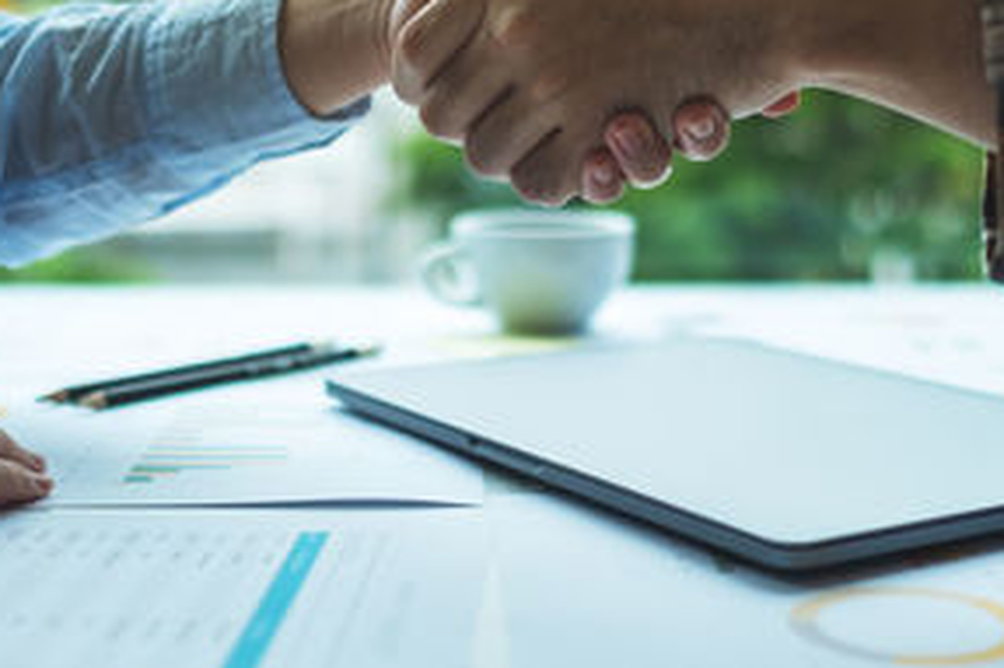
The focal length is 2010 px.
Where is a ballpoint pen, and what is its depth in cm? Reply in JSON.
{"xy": [208, 372], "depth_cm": 83.7}
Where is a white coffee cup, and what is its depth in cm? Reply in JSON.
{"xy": [533, 264], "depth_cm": 94.6}
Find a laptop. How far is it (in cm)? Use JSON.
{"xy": [785, 445], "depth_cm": 67.7}
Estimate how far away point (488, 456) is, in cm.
70.5
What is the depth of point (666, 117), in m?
0.830
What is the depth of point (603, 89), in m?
0.826
